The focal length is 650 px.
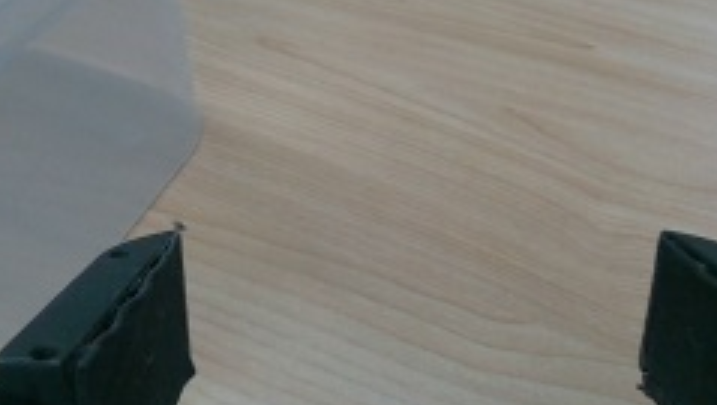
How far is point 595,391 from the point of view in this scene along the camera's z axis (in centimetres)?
19.5

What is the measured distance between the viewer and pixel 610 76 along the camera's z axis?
28.8cm

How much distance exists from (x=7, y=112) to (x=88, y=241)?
6.1 cm

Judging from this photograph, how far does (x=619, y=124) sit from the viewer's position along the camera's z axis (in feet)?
0.88

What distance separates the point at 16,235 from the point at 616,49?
25.7cm

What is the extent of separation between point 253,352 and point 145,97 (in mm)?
90

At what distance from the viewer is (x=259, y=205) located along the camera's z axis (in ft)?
0.78

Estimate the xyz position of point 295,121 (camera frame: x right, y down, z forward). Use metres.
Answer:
(-0.026, -0.033, 0.267)

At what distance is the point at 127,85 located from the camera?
0.20 meters

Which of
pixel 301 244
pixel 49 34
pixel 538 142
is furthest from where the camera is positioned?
pixel 538 142

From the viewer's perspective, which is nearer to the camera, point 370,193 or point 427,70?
point 370,193

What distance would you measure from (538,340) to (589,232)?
5.0 cm

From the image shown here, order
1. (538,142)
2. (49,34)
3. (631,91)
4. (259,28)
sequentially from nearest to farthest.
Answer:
(49,34) → (538,142) → (631,91) → (259,28)

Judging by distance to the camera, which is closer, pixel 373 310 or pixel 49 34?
pixel 49 34

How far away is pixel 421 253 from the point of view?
0.23m

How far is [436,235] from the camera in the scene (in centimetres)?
23.1

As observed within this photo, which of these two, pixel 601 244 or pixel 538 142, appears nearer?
pixel 601 244

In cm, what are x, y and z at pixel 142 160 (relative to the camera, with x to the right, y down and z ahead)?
(-7.4, -1.4, 22.5)

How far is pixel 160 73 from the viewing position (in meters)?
0.22

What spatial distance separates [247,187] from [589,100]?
14.8cm

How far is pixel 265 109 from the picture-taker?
0.27 metres

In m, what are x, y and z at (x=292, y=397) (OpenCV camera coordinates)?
(-0.020, 0.058, 0.192)

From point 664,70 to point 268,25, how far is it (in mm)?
180
